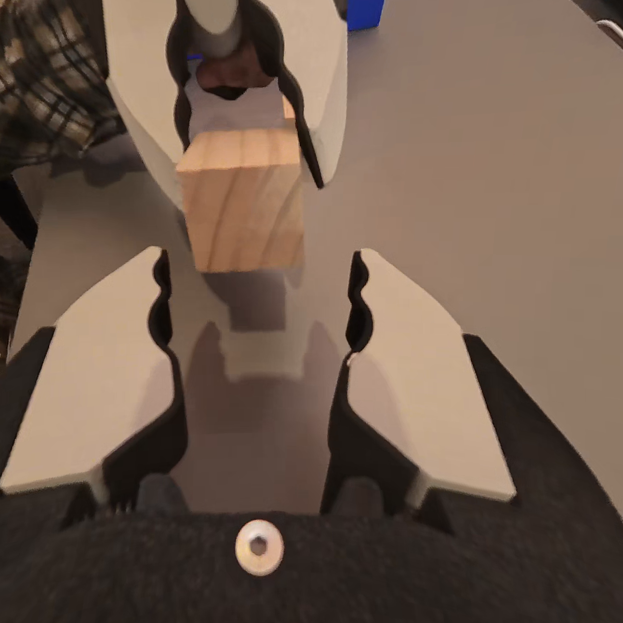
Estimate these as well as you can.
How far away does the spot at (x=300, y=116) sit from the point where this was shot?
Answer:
About 13.4 cm
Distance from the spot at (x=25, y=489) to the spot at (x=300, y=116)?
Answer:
About 13.0 cm
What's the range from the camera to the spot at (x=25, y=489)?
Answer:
About 5.6 cm
